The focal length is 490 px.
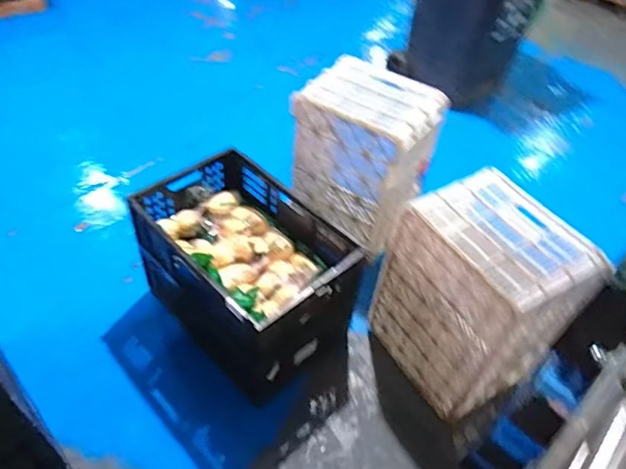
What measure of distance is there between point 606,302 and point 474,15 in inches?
76.87

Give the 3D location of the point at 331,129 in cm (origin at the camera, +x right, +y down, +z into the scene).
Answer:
(6.2, -34.6, 163.5)

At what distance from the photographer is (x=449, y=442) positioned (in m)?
1.469

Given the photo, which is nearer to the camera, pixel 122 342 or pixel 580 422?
pixel 580 422

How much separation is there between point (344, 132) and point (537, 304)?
790 millimetres

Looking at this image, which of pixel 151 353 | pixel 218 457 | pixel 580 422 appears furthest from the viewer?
pixel 151 353

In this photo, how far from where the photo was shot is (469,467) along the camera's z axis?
1397mm

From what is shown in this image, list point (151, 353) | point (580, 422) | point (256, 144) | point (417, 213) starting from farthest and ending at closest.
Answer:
point (256, 144) > point (151, 353) > point (417, 213) > point (580, 422)

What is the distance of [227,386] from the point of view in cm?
153.5

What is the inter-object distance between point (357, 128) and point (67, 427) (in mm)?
1296

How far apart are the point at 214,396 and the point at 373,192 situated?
82.7 cm

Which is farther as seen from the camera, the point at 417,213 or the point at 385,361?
the point at 385,361

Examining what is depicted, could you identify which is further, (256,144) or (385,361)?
(256,144)

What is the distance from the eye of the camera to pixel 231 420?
1.484 m

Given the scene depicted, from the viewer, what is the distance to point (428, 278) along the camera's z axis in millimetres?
1368

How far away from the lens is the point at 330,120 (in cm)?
161.0

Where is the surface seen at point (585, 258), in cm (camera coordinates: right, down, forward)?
(65.1, 5.8, 119.6)

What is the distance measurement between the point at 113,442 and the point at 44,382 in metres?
0.331

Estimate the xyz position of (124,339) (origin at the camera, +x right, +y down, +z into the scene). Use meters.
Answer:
(-0.634, 0.355, 1.651)

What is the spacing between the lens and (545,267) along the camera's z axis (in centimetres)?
117.7

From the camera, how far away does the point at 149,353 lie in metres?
1.612

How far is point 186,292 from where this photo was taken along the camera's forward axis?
166.0 centimetres

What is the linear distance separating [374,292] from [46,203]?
151.5cm
